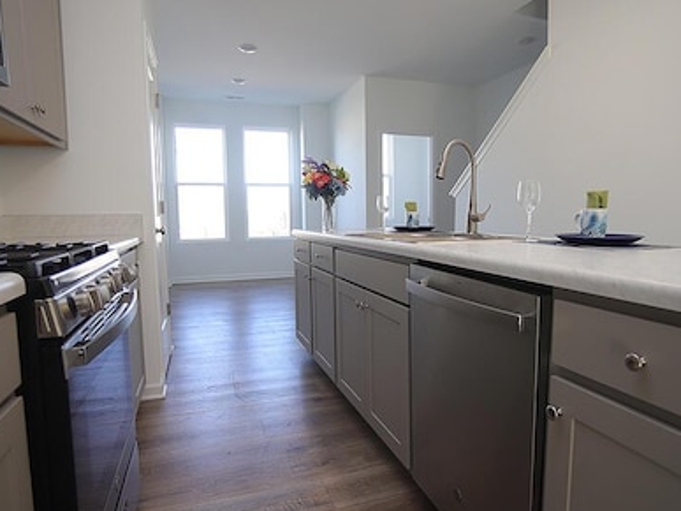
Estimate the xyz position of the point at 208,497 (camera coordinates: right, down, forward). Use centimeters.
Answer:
(-48, 90, 167)

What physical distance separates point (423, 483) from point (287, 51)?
459cm

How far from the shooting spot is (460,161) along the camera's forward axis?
5.86m

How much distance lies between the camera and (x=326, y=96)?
6705mm

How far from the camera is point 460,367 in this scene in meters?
1.20

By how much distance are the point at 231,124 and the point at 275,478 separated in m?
6.17

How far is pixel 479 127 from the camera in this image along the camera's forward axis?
624cm

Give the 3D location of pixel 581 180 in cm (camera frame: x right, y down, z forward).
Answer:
(178, -54, 313)

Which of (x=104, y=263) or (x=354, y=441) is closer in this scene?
(x=104, y=263)

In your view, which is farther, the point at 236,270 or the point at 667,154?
the point at 236,270

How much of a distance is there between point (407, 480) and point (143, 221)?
189cm

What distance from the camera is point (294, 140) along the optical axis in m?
7.28

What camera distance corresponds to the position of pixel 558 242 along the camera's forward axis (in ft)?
5.02

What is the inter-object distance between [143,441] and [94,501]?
1160 mm

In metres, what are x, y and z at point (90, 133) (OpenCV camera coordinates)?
(-1.28, -0.63, 2.42)

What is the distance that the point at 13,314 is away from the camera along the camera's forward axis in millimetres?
853

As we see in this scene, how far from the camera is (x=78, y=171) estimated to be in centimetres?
242

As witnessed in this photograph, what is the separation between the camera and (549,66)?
3373 mm

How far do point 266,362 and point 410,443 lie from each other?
180 cm

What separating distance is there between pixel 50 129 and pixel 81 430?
5.43 ft

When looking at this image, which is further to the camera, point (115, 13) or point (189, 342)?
point (189, 342)

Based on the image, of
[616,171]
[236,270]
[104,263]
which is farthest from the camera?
[236,270]

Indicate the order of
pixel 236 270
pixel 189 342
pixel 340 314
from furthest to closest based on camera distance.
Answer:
pixel 236 270 → pixel 189 342 → pixel 340 314
